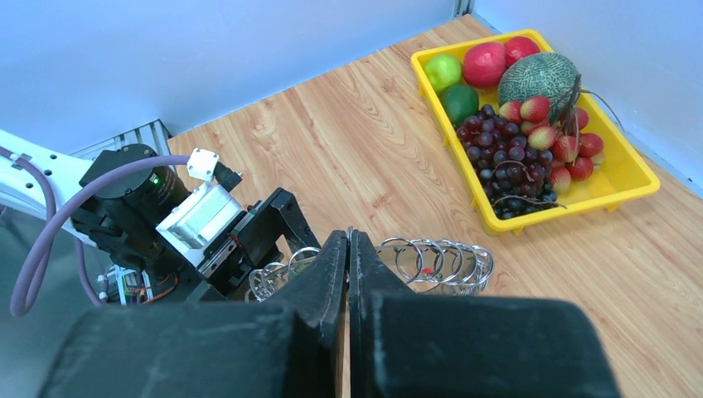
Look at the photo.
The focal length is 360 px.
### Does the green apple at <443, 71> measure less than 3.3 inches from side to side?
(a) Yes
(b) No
(a)

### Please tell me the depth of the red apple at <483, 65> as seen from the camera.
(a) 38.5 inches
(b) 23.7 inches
(b)

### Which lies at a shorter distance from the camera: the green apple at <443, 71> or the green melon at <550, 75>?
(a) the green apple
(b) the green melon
(b)

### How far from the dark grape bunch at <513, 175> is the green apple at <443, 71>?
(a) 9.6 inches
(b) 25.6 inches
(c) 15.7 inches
(a)

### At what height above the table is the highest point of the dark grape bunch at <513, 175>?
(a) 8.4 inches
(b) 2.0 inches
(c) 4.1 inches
(c)

